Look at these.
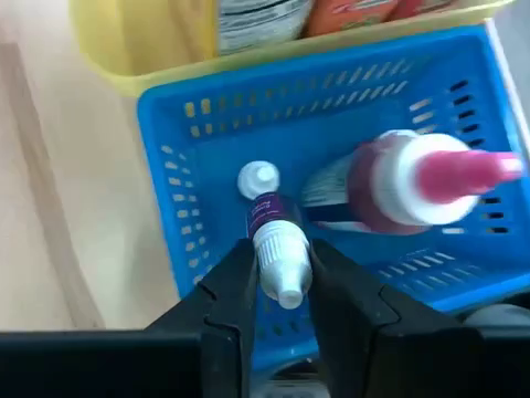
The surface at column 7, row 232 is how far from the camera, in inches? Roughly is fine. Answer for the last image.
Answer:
7 in
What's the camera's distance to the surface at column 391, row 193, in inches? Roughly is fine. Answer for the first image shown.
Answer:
4 in
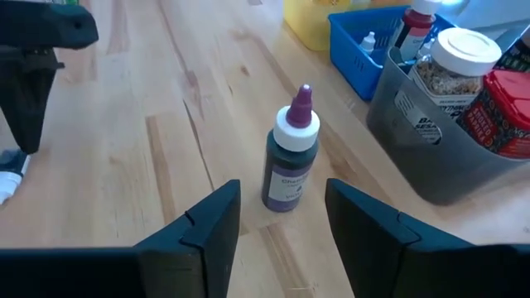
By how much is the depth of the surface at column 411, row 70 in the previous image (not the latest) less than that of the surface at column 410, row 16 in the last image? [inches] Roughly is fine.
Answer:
5 in
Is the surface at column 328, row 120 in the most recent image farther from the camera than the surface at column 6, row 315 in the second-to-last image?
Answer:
yes
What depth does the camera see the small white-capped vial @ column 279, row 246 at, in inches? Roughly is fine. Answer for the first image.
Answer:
4 in
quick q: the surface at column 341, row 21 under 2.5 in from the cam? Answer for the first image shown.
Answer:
no
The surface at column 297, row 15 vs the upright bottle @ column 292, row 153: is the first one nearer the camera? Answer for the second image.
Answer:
no
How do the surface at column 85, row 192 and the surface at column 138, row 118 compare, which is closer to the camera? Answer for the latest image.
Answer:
the surface at column 85, row 192
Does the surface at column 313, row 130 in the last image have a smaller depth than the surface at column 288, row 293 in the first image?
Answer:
no
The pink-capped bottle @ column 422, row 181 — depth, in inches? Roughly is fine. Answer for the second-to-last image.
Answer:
4 in
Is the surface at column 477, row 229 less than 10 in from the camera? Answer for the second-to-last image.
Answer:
yes
